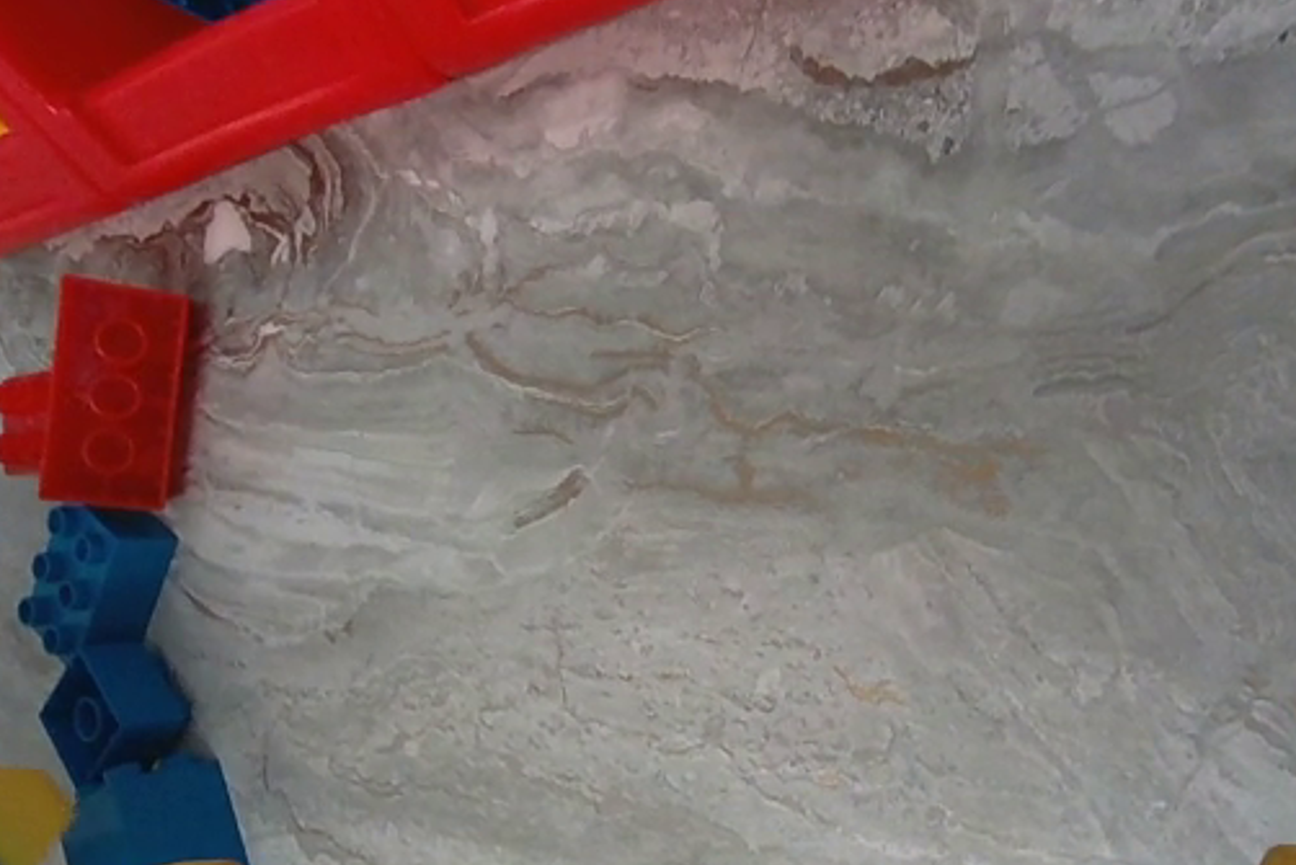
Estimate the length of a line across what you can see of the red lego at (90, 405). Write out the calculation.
True span ≈ 6.4 cm
Opposite edges: (80, 502), (105, 282)
Apparent span = √((105 - 80)² + (502 - 282)²) = 221 px
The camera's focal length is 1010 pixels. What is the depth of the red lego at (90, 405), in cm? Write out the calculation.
Depth = focal length × true span / apparent span = 1010 × 6.4 / 221 = 29.2 cm
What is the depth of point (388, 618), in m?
0.27
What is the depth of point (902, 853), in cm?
20.0
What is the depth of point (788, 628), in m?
0.21
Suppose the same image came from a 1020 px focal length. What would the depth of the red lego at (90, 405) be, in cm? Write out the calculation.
Depth = focal length × true span / apparent span = 1020 × 6.4 / 221 = 29.5 cm
